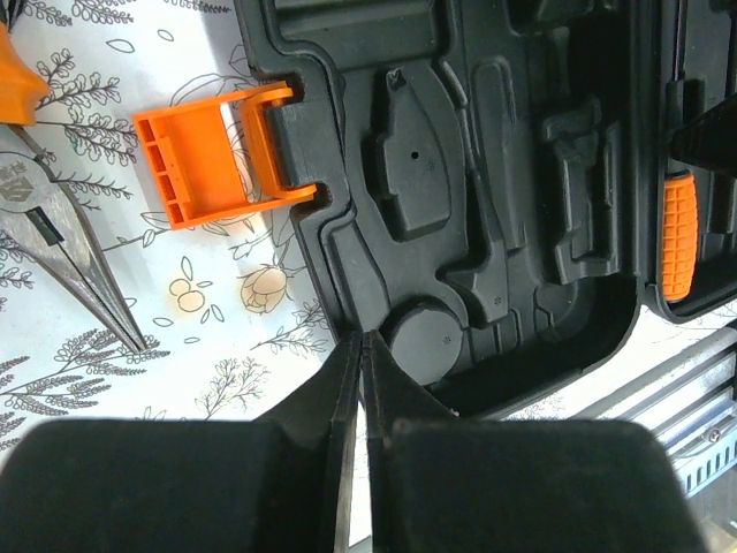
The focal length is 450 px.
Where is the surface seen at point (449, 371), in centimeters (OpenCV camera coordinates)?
(3.6, 4.1, 20.4)

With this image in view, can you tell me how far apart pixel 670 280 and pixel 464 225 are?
113mm

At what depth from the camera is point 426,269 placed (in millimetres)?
179

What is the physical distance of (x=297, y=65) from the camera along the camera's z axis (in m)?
0.122

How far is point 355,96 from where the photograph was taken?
0.150 metres

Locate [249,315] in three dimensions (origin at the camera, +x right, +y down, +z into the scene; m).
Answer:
(-0.046, 0.012, 0.169)

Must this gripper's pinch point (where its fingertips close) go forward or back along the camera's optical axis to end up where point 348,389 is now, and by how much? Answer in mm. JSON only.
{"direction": "back", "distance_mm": 55}

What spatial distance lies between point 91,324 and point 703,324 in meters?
0.348

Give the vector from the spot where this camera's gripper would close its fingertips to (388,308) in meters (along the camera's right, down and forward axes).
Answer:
(0.010, -0.009, 0.016)

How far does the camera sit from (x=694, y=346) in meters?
0.297

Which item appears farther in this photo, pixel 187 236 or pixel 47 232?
pixel 187 236

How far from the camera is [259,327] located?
0.172 metres

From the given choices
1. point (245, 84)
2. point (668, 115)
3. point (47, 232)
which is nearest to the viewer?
point (47, 232)

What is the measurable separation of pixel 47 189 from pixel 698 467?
43.2 centimetres

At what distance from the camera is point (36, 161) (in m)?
0.119

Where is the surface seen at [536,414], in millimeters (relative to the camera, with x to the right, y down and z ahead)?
(93, 74, 250)

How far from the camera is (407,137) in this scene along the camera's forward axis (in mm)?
154

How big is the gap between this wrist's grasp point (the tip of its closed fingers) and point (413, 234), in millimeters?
46

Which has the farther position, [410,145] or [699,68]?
[699,68]

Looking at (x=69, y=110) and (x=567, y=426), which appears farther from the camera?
(x=69, y=110)

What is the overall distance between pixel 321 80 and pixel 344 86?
0.73 inches

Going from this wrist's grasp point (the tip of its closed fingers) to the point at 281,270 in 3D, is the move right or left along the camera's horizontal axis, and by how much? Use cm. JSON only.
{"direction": "left", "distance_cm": 3.0}

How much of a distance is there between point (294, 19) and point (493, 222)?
103 millimetres

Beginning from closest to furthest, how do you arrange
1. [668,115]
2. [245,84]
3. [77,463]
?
[77,463]
[245,84]
[668,115]

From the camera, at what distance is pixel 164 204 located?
14.0 cm

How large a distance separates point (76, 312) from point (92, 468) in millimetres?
137

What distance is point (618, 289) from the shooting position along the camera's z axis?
0.216 metres
